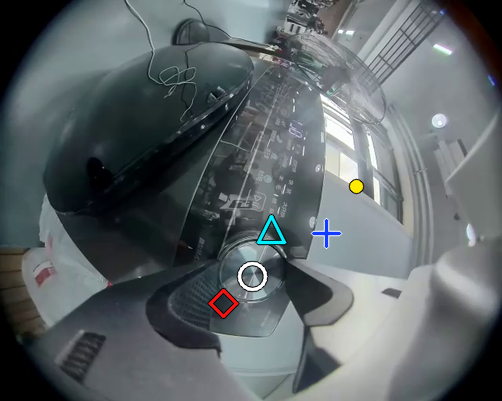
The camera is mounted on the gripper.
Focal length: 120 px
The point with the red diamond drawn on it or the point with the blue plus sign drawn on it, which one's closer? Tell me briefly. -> That's the point with the red diamond drawn on it.
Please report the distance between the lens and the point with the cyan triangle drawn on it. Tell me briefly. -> Maybe 0.110 metres.
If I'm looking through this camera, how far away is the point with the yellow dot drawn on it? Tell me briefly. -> 1.541 metres, roughly.
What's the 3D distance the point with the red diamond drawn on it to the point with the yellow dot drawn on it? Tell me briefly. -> ~2.288 metres
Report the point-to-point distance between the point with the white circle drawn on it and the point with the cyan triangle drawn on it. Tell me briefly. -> They're about 0.045 metres apart.
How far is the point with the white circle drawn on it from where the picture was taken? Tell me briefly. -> Maybe 0.087 metres.
